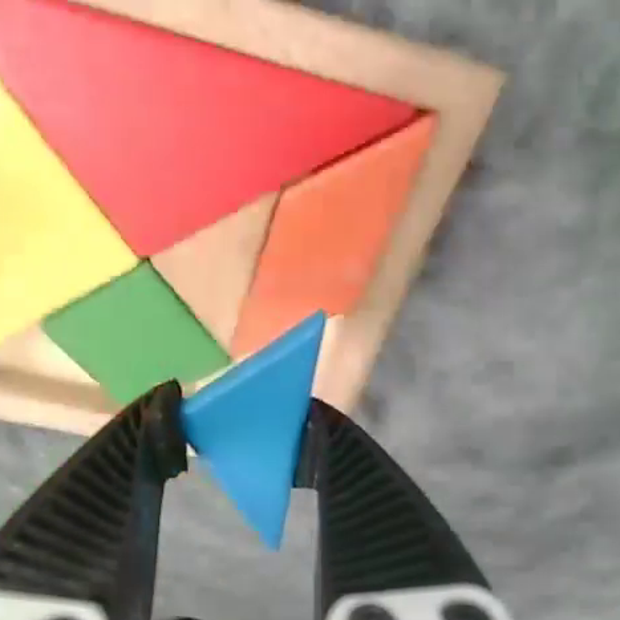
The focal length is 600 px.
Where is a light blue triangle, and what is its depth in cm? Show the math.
Location: (246, 418)
Edge pixels: (184, 406), (302, 431)
Size in pixels = √((302 - 184)² + (431 - 406)²) = 121 px
Physical size ≈ 2.5 cm
Distance = focal length × physical size / size in pixels = 600 × 2.5 / 121 = 12.4 cm
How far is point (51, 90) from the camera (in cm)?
12.5
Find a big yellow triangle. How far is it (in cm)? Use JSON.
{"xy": [17, 242], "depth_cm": 14.5}
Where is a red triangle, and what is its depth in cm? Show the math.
Location: (174, 129)
Edge pixels: (124, 238), (184, 37)
Size in pixels = √((184 - 124)² + (238 - 37)²) = 210 px
Physical size ≈ 4.6 cm
Distance = focal length × physical size / size in pixels = 600 × 4.6 / 210 = 13.1 cm
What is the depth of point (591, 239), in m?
0.149
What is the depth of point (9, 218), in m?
0.142
